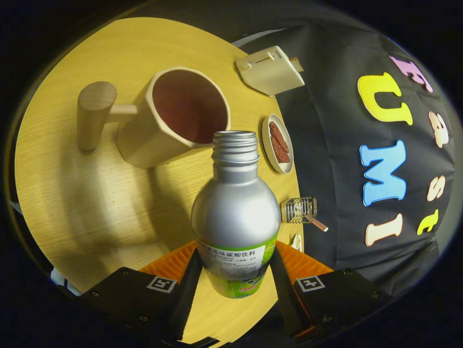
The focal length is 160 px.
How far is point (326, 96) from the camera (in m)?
0.568
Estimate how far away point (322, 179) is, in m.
0.684
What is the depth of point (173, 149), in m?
0.130
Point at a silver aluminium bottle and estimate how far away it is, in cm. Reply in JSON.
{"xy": [235, 209], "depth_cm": 8.6}
